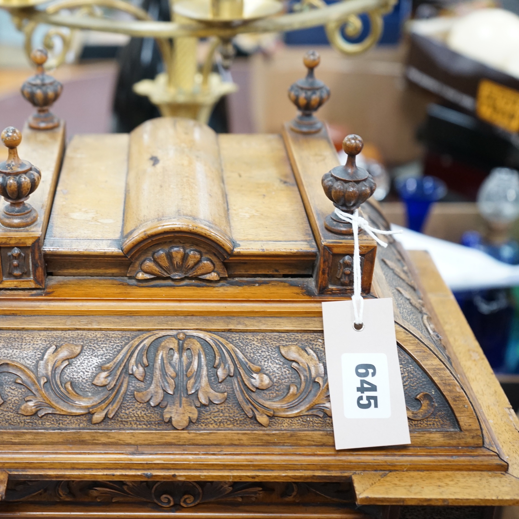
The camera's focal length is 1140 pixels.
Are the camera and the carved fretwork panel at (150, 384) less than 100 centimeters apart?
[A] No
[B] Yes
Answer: [B]
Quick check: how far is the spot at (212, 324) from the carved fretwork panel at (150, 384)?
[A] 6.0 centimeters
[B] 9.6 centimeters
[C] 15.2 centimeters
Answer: [A]
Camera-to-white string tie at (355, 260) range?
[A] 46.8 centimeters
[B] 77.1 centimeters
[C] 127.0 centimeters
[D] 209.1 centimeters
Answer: [B]
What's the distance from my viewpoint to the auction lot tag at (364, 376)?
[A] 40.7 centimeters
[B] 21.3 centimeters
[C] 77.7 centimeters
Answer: [C]
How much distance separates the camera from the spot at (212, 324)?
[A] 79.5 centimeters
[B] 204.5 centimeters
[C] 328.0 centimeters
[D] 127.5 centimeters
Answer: [A]
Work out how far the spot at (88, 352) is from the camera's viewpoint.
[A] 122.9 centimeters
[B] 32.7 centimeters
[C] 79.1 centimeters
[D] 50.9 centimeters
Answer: [C]
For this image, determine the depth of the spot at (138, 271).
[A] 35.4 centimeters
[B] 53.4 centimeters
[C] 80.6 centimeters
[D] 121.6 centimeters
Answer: [C]
